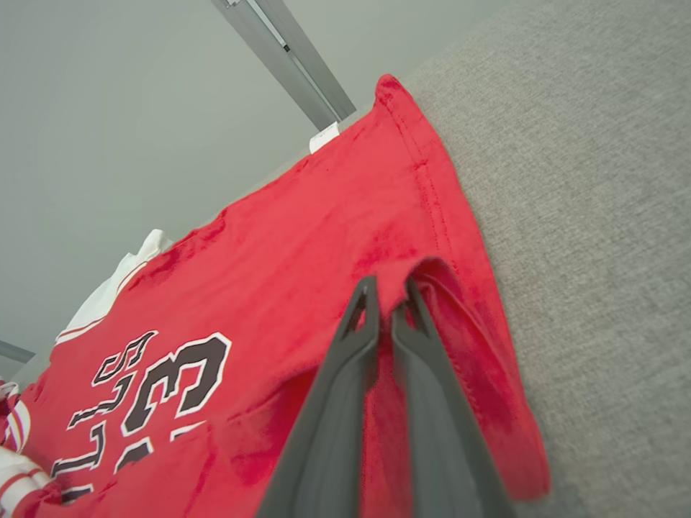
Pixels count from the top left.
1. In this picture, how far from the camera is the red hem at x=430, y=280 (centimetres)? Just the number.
11
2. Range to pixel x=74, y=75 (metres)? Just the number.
0.52
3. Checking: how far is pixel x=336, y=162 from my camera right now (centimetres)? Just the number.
24
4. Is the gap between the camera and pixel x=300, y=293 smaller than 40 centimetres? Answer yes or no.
yes
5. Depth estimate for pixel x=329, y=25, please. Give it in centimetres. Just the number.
51
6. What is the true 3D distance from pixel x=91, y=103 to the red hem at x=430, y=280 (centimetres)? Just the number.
65
